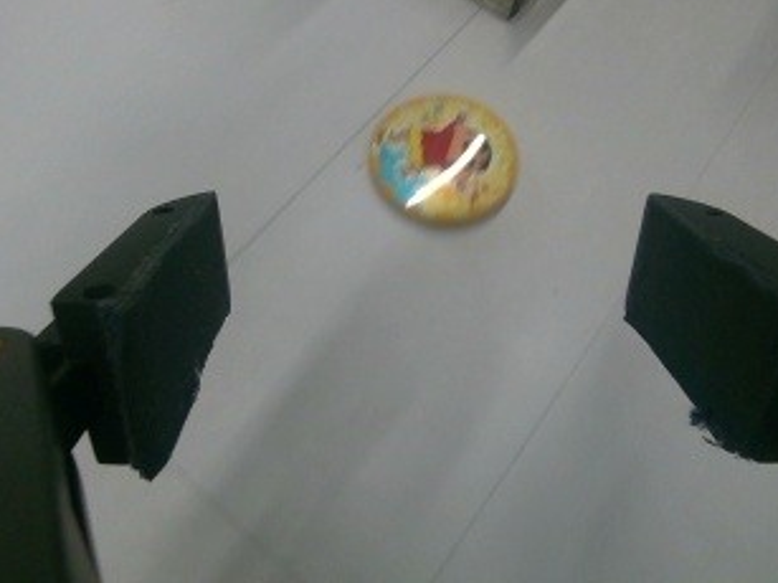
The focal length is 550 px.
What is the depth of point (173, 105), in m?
0.170
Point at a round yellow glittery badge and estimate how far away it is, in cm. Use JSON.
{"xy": [442, 145], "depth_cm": 16.2}
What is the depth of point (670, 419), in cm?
14.5
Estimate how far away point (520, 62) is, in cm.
18.3
